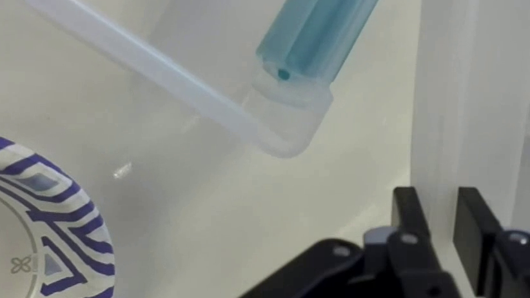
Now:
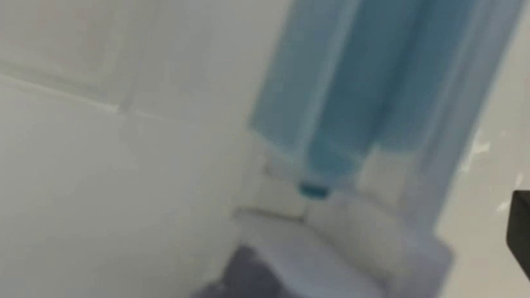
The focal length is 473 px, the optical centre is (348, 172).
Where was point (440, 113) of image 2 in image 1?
[336, 52]
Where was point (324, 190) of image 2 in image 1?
[288, 75]
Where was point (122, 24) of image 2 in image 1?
[150, 8]
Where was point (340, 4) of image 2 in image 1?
[306, 6]
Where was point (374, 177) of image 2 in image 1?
[309, 72]
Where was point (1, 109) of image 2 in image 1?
[67, 38]
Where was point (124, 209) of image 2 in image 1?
[119, 123]
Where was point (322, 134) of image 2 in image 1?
[292, 51]
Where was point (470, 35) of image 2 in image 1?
[350, 27]
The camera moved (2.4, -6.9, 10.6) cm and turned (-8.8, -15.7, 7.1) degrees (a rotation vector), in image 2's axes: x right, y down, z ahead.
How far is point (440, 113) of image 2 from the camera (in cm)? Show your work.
Same point in image 1: (336, 52)
Lens distortion: small
Corrected for the turn = (336, 52) rotated by (8.8, 15.7, -7.1) degrees = (450, -40)
Disparity in y = -40 - 113 = -153 px
Pixels from centre = -40 - 172 = -212 px
Depth = (focal length * move down - pixels from centre * move ahead) / disparity = (473 * (-6.9) - (-212) * 10.6) / (-153) = (-3263.7 - (-2247.2)) / (-153) = -1016.5 / (-153) = 6.6 cm
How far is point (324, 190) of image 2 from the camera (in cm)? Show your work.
Same point in image 1: (288, 75)
Lens distortion: small
Corrected for the turn = (288, 75) rotated by (8.8, 15.7, -7.1) degrees = (402, -4)
Disparity in y = -4 - 190 = -194 px
Pixels from centre = -4 - 172 = -176 px
Depth = (focal length * move down - pixels from centre * move ahead) / disparity = (473 * (-6.9) - (-176) * 10.6) / (-194) = (-3263.7 - (-1865.6)) / (-194) = -1398.1 / (-194) = 7.2 cm
